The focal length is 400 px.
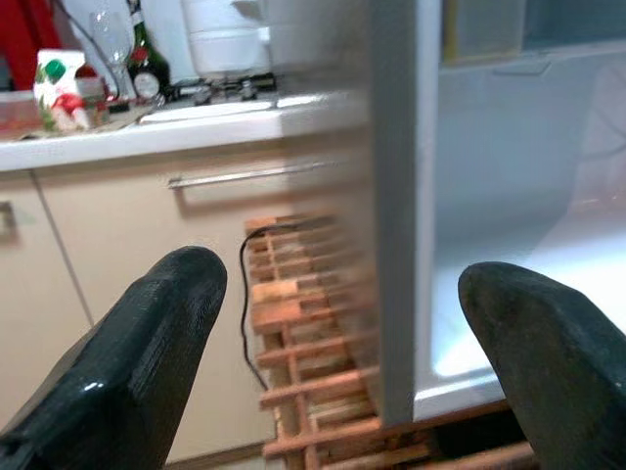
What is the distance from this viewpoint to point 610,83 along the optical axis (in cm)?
41.1

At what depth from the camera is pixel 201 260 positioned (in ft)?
0.290

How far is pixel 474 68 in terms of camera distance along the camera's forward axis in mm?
291

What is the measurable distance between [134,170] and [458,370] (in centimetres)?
52.1

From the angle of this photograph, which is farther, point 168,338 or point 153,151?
point 153,151

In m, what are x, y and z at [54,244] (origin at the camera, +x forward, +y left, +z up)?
(0.608, 0.407, -0.014)

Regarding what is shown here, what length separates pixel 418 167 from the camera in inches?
7.84

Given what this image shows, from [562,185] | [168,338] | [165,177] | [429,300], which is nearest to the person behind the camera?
[168,338]

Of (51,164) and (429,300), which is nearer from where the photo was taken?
(429,300)

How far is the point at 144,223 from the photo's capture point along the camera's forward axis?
0.619 metres

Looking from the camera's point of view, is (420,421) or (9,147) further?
(9,147)

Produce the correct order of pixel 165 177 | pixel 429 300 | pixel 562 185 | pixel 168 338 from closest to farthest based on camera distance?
pixel 168 338 < pixel 429 300 < pixel 562 185 < pixel 165 177

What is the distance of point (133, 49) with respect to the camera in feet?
2.872

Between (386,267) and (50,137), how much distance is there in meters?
0.552

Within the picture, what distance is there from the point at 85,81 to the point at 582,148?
2.191ft

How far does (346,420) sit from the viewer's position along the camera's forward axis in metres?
0.287

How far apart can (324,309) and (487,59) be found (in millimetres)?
260

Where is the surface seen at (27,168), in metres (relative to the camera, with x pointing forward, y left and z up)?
(0.556, 0.410, 0.094)

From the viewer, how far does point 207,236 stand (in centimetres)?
64.5

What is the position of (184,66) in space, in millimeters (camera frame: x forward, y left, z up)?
(921, 310, 396)

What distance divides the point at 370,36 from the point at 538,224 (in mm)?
360

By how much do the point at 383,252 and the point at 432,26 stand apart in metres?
0.110

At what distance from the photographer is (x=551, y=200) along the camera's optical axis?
1.509 feet
